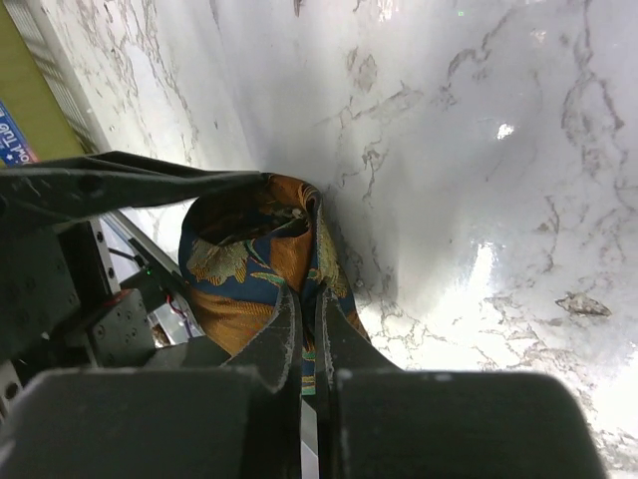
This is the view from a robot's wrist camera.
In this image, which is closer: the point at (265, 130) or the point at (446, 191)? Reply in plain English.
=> Should be the point at (446, 191).
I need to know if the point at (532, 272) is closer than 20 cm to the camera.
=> Yes
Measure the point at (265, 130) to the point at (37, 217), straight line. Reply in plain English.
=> That's roughly 9.8 cm.
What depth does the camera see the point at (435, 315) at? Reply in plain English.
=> 16.1 cm or so.
